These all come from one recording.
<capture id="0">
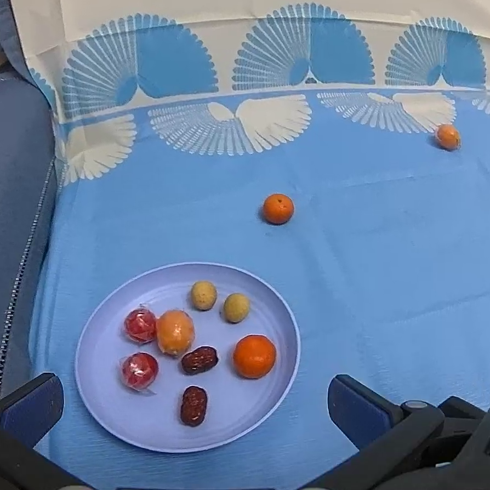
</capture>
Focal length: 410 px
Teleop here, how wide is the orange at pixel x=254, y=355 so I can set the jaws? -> approximately 3.7 cm
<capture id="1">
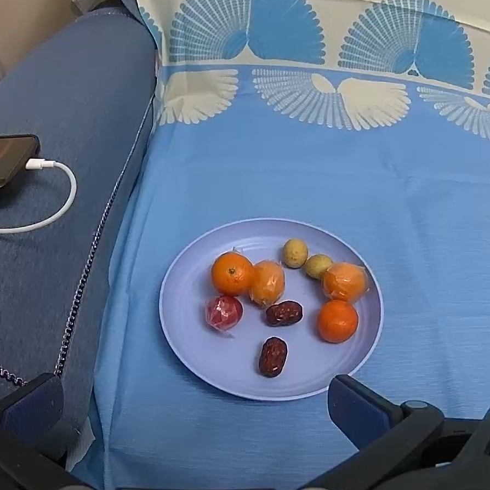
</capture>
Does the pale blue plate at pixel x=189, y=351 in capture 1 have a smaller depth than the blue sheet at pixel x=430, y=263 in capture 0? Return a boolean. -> true
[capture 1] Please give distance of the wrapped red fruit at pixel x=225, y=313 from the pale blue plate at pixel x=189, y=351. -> approximately 4.5 cm
